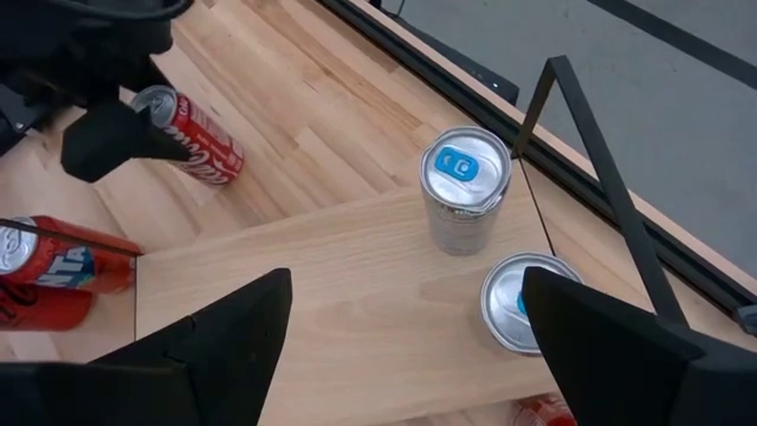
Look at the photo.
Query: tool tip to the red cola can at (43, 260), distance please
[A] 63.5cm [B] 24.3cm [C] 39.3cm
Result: C
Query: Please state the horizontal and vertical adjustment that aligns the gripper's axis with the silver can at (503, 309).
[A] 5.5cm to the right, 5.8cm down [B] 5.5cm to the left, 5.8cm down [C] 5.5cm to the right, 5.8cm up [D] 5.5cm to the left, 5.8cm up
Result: A
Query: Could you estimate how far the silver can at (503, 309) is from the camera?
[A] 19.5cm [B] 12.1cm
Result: A
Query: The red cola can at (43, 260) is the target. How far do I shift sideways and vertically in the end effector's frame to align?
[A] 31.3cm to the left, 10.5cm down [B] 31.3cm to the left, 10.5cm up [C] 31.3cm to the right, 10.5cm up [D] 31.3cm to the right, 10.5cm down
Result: A
